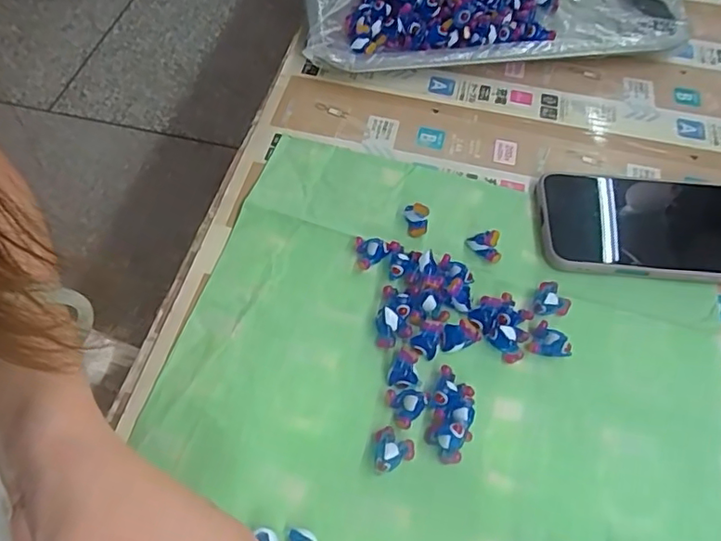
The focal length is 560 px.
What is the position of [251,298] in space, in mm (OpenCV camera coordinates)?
(-66, 16, 333)

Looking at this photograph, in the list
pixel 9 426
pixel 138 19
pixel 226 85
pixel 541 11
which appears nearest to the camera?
pixel 9 426

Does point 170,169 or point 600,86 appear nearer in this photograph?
point 600,86

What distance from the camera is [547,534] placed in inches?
11.05

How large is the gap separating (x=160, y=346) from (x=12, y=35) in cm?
194.3

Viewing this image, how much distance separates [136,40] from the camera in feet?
5.614

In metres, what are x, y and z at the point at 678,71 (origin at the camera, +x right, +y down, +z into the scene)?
(0.266, -0.167, 0.478)

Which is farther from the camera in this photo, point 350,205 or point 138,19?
point 138,19

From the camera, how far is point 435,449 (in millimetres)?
297

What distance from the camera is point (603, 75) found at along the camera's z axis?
1.535 feet

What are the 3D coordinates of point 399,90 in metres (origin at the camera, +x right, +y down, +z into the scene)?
(0.030, -0.144, 0.446)

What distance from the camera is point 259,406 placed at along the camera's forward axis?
299 mm

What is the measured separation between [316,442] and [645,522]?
0.168 metres

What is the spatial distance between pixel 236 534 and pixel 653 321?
27.2 cm

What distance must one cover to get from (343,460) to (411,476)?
3.5 centimetres

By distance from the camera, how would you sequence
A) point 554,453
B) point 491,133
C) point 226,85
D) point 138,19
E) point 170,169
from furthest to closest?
point 138,19
point 226,85
point 170,169
point 491,133
point 554,453

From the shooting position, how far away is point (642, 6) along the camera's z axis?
19.46 inches

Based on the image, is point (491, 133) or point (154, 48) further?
point (154, 48)

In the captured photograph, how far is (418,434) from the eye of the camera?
0.303 m

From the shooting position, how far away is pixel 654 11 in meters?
0.488

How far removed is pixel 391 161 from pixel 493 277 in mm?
114

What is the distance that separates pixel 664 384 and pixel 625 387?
0.078ft

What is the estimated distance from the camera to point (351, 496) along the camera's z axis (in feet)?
0.923
